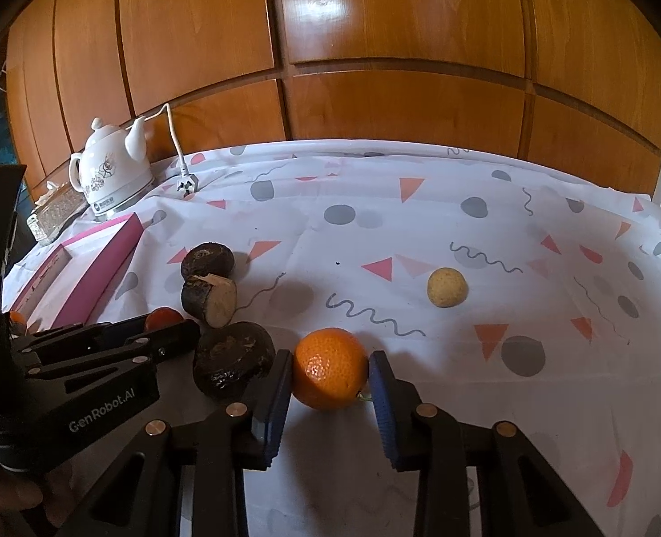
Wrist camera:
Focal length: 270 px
**Question:** At what distance from the camera does the spot at (255, 298) appear?
**Answer:** 7.4 inches.

**Question:** Give me the range from the camera to the spot at (276, 482).
**Answer:** 3.6 inches.

**Question:** Distance of the spot at (447, 274) from camera < 3 inches? Write 1 for yes and 0 for no.
**Answer:** 0

**Question:** Which of the spot at (203, 66) and the spot at (335, 441) is the camera farther from?
**Answer:** The spot at (203, 66).

**Question:** Tell me the distance from the camera to the spot at (522, 408).
**Answer:** 4.1 inches.

**Question:** Roughly how far is the spot at (522, 408) from the spot at (276, 482) in the actual scene?
**Answer:** 5.1 inches.

